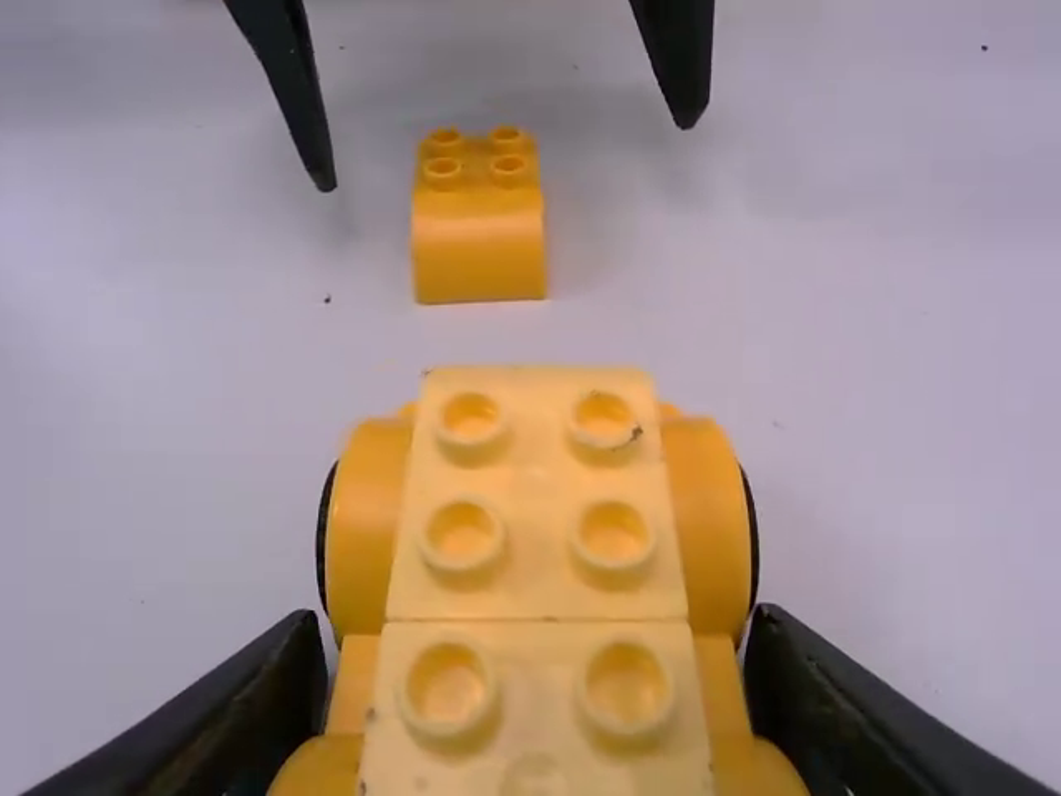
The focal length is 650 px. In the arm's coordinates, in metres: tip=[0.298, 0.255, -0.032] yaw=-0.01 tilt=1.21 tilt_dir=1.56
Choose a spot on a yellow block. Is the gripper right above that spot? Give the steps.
Yellow block: pixel (509, 708)
Where the gripper would land: (537, 644)
Gap right in the image ≈ -0.003 m
Gap up in the image ≈ -0.018 m
Image right, in the arm's axes = (cos(yaw), sin(yaw)) = (cos(-0.01), sin(-0.01)) = (1.000, -0.010)
Image up, in the arm's axes = (-sin(yaw), cos(yaw)) = (0.010, 1.000)
Move = gap right · image right + gap up · image up = -0.003 · (1.000, -0.010) + (-0.018) · (0.010, 1.000) = (-0.003, -0.018) m
Target = tip + move = (0.298, 0.255) + (-0.003, -0.018) = (0.295, 0.237) m
Distance to move = √((-0.003)² + (-0.018)²) = 0.018 m
Lined up (within 0.02 m)? 0.018 < 0.02, so yes
